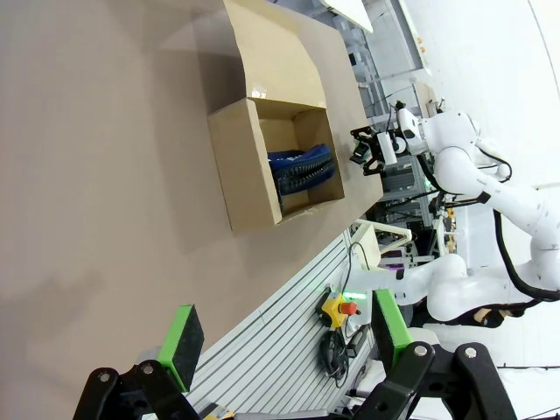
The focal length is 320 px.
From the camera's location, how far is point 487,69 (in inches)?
115.08

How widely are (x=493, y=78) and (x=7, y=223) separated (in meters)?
4.19

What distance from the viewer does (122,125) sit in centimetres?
35.1

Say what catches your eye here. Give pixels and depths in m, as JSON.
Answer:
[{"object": "pouch", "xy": [302, 169], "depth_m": 0.516}, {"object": "box", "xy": [254, 175], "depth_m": 0.443}]

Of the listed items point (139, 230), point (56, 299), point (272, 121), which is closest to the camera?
point (56, 299)

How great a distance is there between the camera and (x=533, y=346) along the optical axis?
6.849ft

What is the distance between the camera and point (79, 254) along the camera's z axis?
294 millimetres

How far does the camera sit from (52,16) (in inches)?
10.27

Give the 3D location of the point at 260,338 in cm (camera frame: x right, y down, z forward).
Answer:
(-4.9, 28.7, 70.2)

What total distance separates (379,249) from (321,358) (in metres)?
0.84

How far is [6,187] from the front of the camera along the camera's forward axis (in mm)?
232

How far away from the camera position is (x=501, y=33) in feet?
8.72

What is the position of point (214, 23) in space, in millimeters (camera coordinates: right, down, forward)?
(-119, -343, 490)

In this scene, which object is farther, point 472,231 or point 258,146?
point 472,231

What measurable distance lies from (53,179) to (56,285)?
0.367 ft

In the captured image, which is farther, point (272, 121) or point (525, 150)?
point (525, 150)

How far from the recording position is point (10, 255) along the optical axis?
0.756 feet

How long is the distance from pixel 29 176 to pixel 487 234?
2.71 meters
